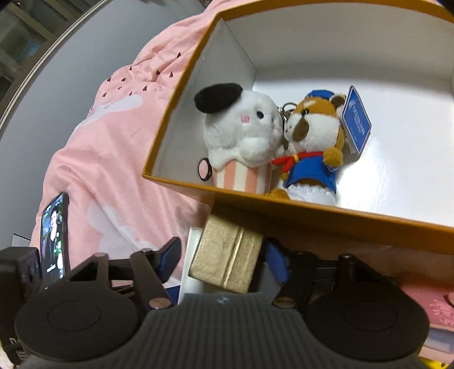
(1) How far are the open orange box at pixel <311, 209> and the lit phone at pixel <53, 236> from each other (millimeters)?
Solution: Around 290 mm
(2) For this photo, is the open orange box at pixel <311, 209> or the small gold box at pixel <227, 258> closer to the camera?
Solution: The open orange box
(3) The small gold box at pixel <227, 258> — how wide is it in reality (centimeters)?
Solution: Around 4.2 cm
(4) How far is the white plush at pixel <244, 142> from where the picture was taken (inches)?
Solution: Around 6.6 in
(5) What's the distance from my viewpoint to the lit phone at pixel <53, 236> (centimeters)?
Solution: Around 20.5 cm
